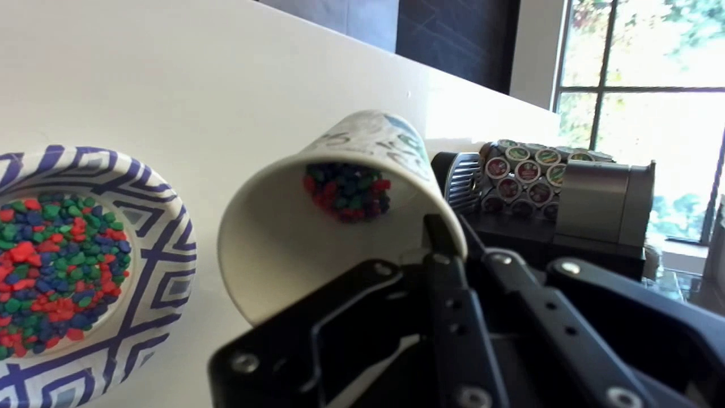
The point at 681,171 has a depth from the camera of 3.59 m.
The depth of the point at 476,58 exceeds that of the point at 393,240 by 3.45 m.
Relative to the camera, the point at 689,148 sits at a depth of 3.53 m.
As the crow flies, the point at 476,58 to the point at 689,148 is 1.95 m.
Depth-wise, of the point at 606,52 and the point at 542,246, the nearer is the point at 542,246.
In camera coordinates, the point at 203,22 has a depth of 0.32 m.
